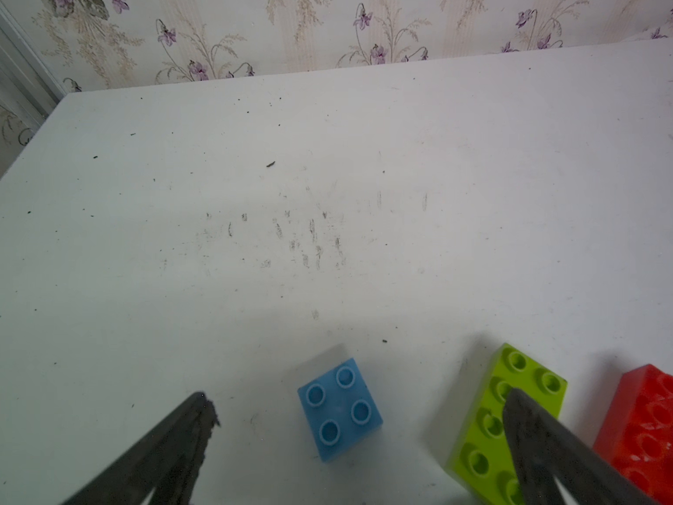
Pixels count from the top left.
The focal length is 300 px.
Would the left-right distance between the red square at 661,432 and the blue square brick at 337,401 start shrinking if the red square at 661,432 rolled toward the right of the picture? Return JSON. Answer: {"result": "no"}
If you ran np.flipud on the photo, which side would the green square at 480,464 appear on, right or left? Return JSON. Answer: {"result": "right"}
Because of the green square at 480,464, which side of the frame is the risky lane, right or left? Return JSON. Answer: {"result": "right"}
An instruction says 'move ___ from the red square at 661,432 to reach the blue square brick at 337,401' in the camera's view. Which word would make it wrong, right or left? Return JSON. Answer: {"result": "right"}
